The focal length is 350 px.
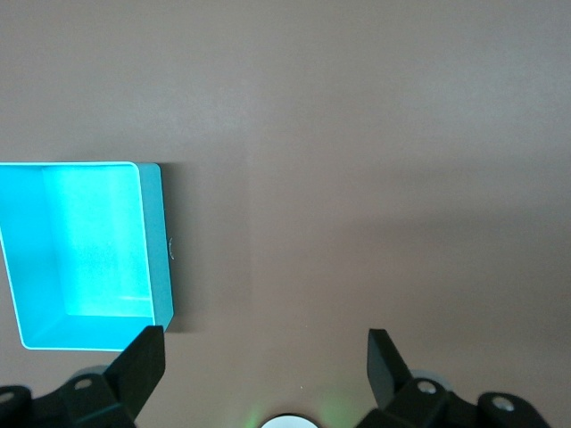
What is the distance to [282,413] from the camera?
715 mm

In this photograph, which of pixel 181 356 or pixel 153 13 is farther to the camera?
pixel 181 356

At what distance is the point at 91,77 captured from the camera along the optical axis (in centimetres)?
58.5

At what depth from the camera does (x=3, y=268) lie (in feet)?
2.19

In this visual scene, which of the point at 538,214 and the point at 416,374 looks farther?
the point at 416,374

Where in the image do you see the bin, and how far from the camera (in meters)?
(158, 241), 0.607 meters

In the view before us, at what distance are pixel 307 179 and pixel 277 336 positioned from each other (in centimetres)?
31.3

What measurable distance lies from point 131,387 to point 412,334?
0.64 metres

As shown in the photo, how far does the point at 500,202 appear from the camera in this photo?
60.1cm

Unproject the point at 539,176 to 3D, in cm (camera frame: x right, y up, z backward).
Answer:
(43.1, 7.0, -58.8)

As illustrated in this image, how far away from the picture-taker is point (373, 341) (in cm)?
14.1

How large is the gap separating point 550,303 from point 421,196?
1.062ft

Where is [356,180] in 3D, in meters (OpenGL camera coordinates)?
(0.119, 0.065, -0.604)

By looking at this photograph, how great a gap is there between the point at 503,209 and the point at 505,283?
0.14 m

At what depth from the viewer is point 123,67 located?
1.900ft

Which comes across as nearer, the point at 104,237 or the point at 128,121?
the point at 128,121

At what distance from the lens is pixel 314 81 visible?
57.1cm

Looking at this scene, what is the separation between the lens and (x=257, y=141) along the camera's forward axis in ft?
1.96
